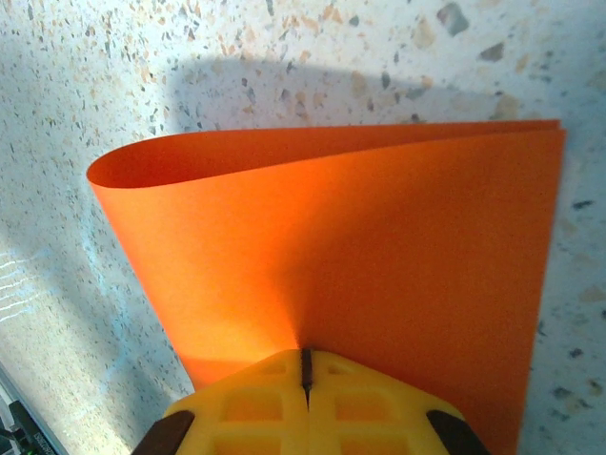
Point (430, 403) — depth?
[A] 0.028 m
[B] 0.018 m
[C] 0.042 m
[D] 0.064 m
D
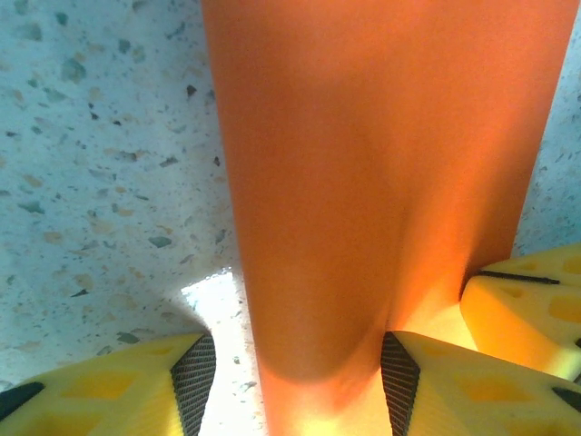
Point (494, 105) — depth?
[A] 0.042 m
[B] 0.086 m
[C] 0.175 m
B
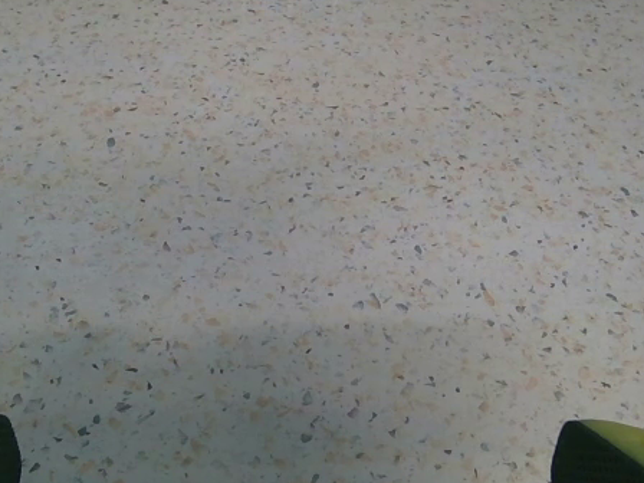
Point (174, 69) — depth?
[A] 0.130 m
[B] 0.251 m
B
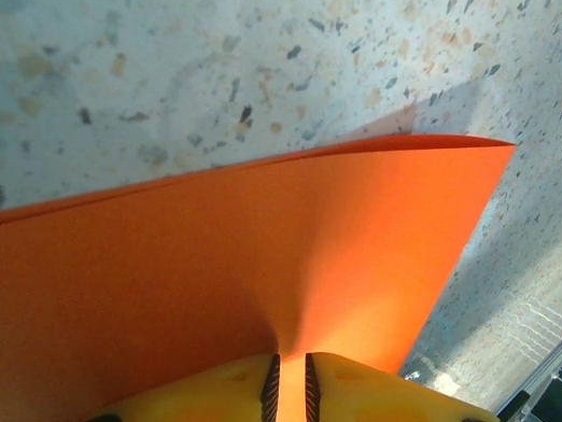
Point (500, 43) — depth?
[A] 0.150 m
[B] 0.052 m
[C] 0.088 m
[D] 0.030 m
C
